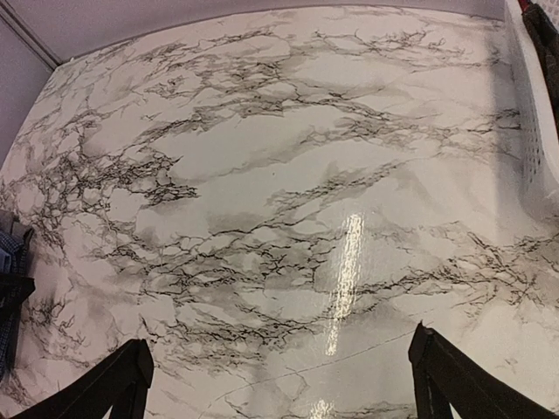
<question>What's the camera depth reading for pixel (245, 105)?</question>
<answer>32.7cm</answer>
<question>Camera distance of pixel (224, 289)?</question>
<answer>25.2cm</answer>
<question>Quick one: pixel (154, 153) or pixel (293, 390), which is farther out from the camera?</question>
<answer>Pixel (154, 153)</answer>
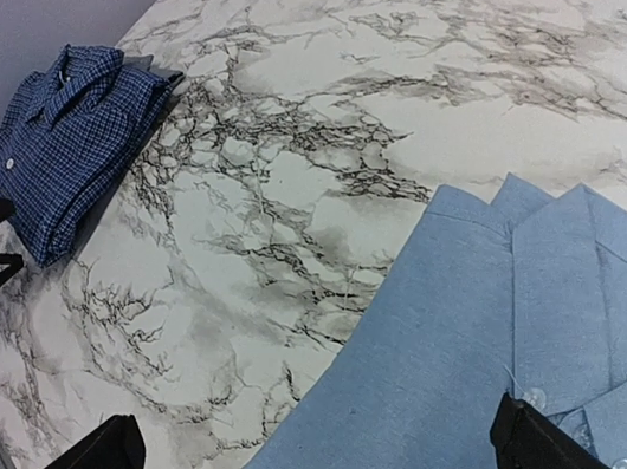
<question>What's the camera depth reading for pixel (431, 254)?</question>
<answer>20.5cm</answer>
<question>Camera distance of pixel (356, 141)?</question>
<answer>28.7cm</answer>
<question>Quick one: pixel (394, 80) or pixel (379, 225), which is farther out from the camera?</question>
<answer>Pixel (394, 80)</answer>
